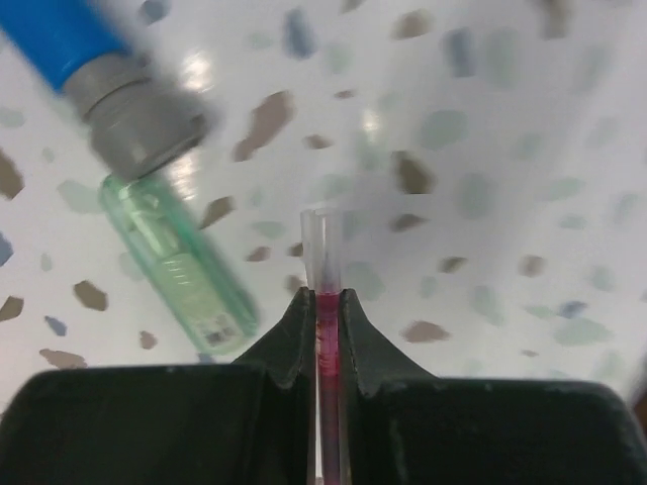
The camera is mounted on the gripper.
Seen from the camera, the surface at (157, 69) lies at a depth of 5.6 inches.
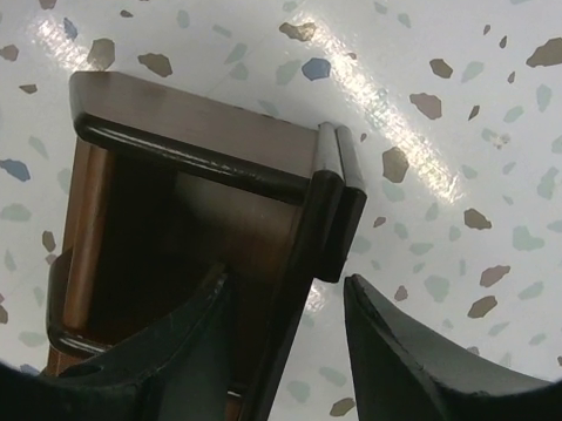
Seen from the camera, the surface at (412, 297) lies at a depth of 11.6 inches.
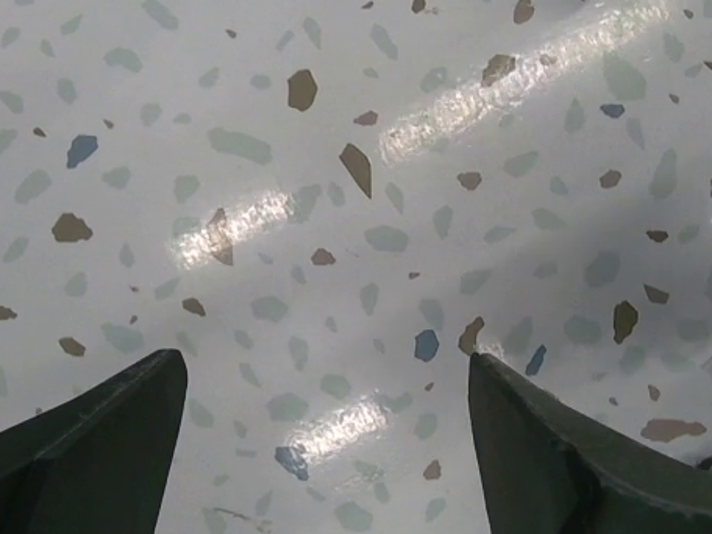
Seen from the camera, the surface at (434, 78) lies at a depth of 11.1 inches.
